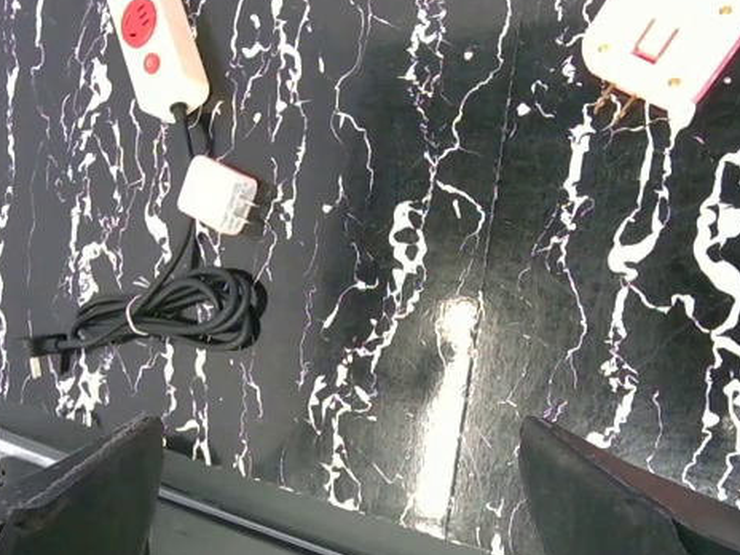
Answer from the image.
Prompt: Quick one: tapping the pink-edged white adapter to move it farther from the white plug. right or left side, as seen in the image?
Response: Left.

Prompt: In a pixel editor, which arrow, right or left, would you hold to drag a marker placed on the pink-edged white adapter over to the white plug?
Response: Left.

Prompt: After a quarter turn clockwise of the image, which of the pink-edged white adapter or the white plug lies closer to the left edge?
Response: The white plug.

